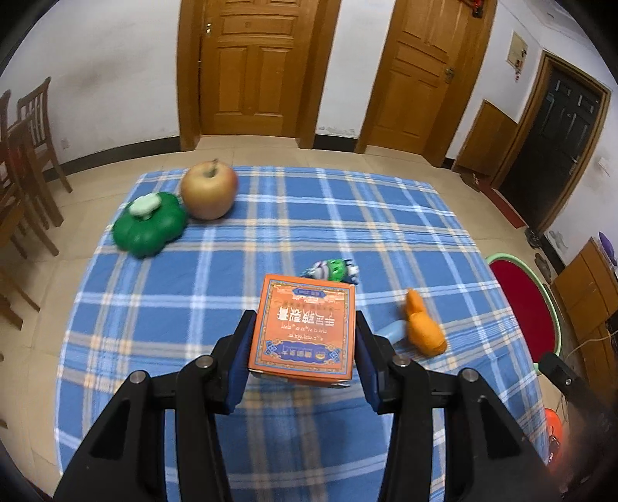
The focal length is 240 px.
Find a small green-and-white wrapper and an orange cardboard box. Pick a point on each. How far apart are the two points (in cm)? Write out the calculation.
Small green-and-white wrapper: at (333, 270), depth ≈ 22.2 cm
Orange cardboard box: at (303, 324), depth ≈ 10.2 cm
Difference across the image ≈ 3.2 cm
Depth difference = 22.2 - 10.2 = 12.0 cm
Total distance = √(difference across the image² + depth difference²) = √(3.2² + 12.0²) = 12.4 cm
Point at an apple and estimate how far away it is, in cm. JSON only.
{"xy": [210, 189], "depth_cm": 23.0}
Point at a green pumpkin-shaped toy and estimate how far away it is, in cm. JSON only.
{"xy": [151, 224], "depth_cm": 21.4}
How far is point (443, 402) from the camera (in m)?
0.06
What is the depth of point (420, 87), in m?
1.52
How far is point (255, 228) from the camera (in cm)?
26.5
